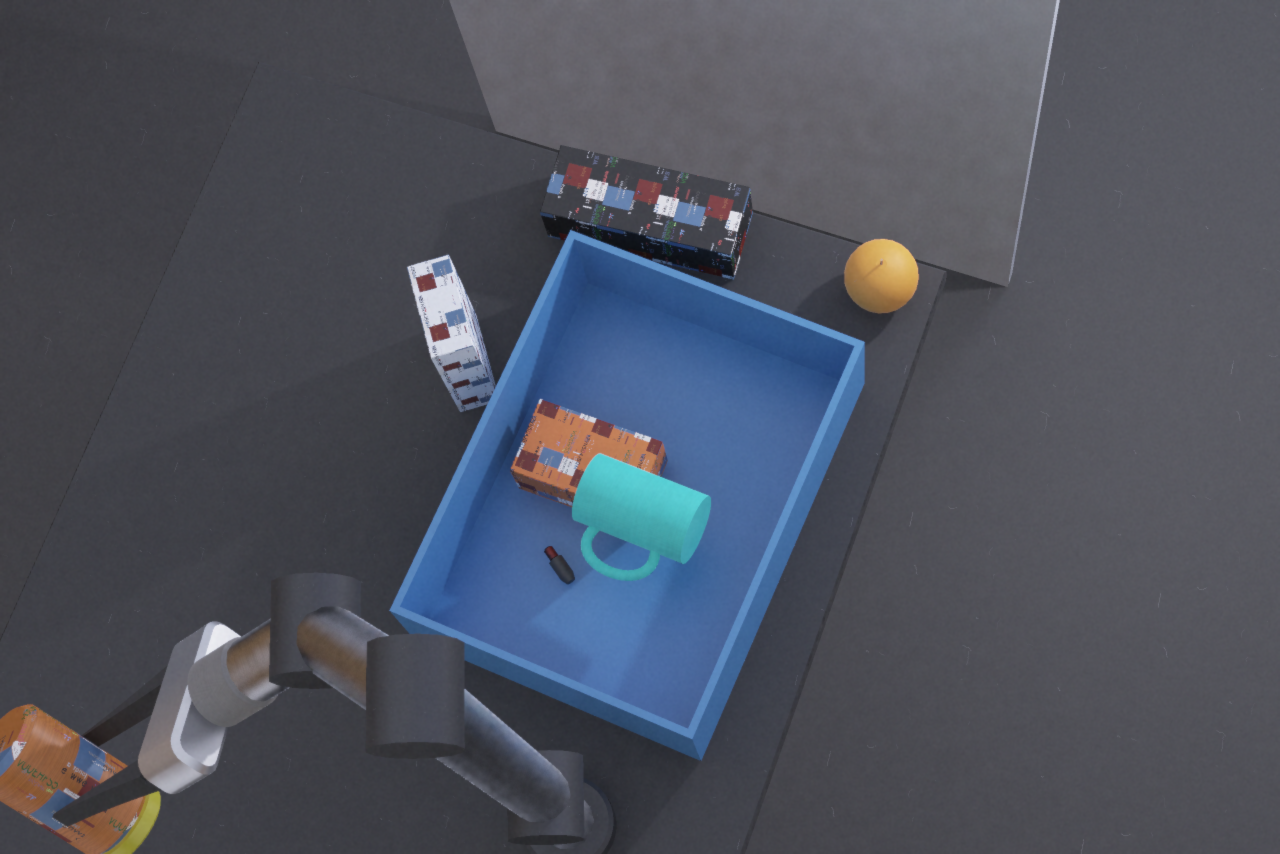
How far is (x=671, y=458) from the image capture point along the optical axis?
2227mm

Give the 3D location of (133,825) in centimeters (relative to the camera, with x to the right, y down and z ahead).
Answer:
(-39.9, 31.4, 181.2)

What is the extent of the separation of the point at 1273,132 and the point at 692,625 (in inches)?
57.97

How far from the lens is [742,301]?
2144 mm

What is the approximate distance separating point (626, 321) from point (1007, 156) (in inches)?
28.81

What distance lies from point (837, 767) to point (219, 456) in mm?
1087

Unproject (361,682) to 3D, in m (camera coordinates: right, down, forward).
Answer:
(-0.186, 0.170, 1.532)

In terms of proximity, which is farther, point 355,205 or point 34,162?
point 34,162

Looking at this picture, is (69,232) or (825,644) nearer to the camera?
(825,644)

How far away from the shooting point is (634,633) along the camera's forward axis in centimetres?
217.8

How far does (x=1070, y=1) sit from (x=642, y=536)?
1551mm

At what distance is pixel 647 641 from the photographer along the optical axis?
2.17 m

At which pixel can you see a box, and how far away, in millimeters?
[648, 211], 2238 millimeters

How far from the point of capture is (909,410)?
3152 millimetres

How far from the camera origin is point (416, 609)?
2142 millimetres

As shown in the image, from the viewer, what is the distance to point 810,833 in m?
2.99

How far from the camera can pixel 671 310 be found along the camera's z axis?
7.401ft

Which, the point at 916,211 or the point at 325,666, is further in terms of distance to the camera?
the point at 916,211
